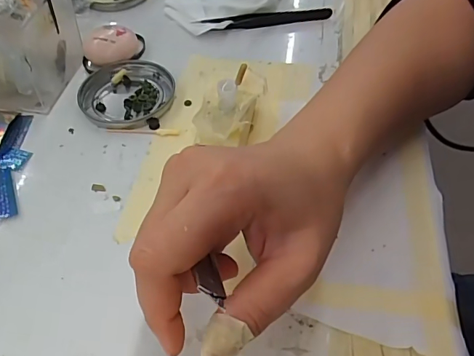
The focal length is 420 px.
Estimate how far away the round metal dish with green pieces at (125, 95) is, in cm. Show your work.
Opposite edges: (76, 95), (174, 95)
Actual span ≈ 8.2 cm
Apparent span = 174 − 76 = 98 px
Distance from the camera = focal length × actual span / apparent span = 420 × 8.2 / 98 = 35.1 cm
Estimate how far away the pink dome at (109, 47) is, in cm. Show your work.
Opposite edges: (83, 56), (141, 41)
Actual span ≈ 5.4 cm
Apparent span = √((141 − 83)² + (56 − 41)²) = 60 px
Distance from the camera = focal length × actual span / apparent span = 420 × 5.4 / 60 = 37.8 cm
